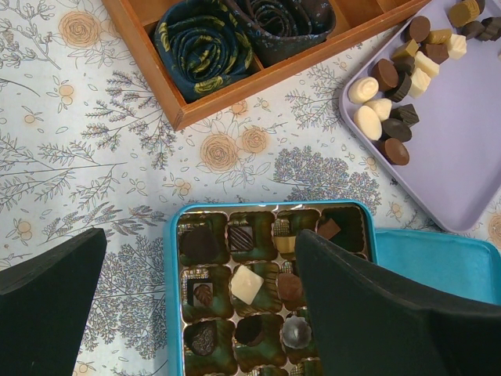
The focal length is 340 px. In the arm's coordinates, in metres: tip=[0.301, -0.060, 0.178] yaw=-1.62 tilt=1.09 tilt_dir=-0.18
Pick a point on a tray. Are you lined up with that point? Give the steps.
Tray: at (467, 150)
Going straight down, the gripper lands at: (163, 245)
Gap right in the picture ≈ 0.375 m
Gap up in the picture ≈ 0.121 m
Picture right, in the arm's axes = (cos(yaw), sin(yaw)) = (cos(-1.62), sin(-1.62)) = (-0.049, -0.999)
Picture up, in the arm's axes = (-sin(yaw), cos(yaw)) = (0.999, -0.049)
Move = gap right × picture right + gap up × picture up = 0.375 × (-0.049, -0.999) + 0.121 × (0.999, -0.049) = (0.103, -0.381) m
Goal = tip + move = (0.301, -0.060) + (0.103, -0.381) = (0.404, -0.441) m
Distance to move = √(0.103² + (-0.381)²) = 0.395 m
Lined up (within 0.02 m)? 0.395 ≥ 0.02, so no
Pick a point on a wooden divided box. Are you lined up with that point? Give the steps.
Wooden divided box: at (208, 103)
Going straight down, the gripper lands at: (163, 245)
Gap right in the picture ≈ 0.034 m
Gap up in the picture ≈ 0.122 m
Picture right, in the arm's axes = (cos(yaw), sin(yaw)) = (cos(-1.62), sin(-1.62)) = (-0.049, -0.999)
Picture up, in the arm's axes = (-sin(yaw), cos(yaw)) = (0.999, -0.049)
Move = gap right × picture right + gap up × picture up = 0.034 × (-0.049, -0.999) + 0.122 × (0.999, -0.049) = (0.120, -0.040) m
Goal = tip + move = (0.301, -0.060) + (0.120, -0.040) = (0.421, -0.100) m
Distance to move = √(0.120² + (-0.040)²) = 0.126 m
Lined up (within 0.02 m)? 0.126 ≥ 0.02, so no
